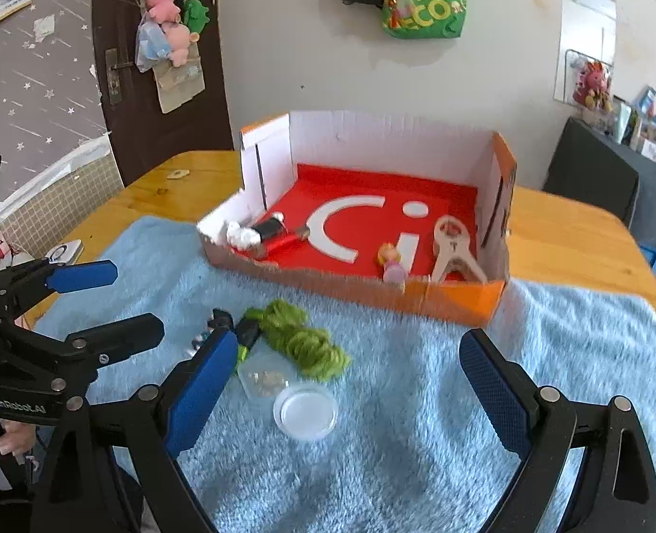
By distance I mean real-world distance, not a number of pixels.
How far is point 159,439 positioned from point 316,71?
5.038 ft

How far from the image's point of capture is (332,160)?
0.395 meters

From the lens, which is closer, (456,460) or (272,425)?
(456,460)

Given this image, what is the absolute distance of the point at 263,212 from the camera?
371 mm

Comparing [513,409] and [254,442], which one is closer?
[513,409]

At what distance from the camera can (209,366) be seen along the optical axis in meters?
0.092

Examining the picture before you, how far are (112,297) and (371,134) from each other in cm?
38.0

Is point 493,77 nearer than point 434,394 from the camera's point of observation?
No

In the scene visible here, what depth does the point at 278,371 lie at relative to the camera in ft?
0.654

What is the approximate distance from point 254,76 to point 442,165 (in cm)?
147.3

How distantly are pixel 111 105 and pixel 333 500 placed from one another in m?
1.424

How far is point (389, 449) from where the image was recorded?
6.14 inches

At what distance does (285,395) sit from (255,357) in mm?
41

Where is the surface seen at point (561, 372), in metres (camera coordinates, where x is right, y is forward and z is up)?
(0.184, 0.170, -0.089)

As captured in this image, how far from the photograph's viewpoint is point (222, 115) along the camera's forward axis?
153.7cm

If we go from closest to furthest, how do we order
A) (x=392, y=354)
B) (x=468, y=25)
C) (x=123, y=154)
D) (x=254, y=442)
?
(x=254, y=442) → (x=392, y=354) → (x=468, y=25) → (x=123, y=154)

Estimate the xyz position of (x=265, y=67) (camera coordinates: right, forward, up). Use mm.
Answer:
(-350, 1295, 1053)

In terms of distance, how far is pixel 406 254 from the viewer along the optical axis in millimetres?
291

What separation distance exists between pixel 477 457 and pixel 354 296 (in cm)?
15.4

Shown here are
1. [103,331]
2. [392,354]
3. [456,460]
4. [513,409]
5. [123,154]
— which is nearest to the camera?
[513,409]

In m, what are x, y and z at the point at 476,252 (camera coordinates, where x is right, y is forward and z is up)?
(0.158, 0.289, 0.013)

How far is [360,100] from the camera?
4.084 feet

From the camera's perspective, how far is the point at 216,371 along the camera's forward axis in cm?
9.7
